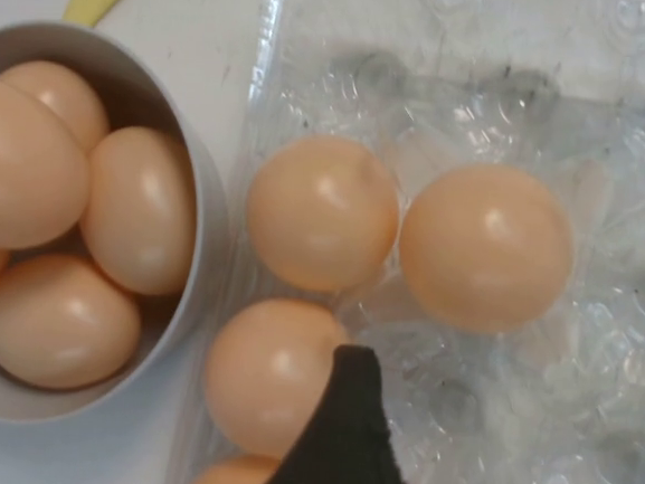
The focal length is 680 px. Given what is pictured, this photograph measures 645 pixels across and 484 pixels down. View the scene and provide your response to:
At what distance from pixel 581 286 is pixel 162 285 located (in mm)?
125

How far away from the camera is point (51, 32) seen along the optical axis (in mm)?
203

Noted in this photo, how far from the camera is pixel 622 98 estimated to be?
203 mm

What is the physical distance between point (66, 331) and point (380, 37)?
0.133m

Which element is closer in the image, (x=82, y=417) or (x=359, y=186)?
(x=359, y=186)

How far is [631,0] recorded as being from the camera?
0.201 m

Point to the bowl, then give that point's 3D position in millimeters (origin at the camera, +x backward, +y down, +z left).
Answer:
(200, 248), at (-186, 2, 34)

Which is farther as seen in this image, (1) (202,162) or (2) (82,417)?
(2) (82,417)

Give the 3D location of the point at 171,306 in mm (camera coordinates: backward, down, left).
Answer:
(-225, 22, 50)

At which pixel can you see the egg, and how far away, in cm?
(273, 370), 18.4 cm

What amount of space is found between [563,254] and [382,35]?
0.092 m

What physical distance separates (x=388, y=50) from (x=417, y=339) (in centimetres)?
9.2

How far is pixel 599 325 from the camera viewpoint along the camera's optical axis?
0.204 meters

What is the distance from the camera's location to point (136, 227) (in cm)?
19.4

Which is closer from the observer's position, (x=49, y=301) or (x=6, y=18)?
(x=49, y=301)

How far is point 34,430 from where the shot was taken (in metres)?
0.252

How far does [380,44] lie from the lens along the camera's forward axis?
21.9 cm

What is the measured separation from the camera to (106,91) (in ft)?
0.732

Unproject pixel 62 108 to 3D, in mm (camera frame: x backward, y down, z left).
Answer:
(-203, -39, 77)
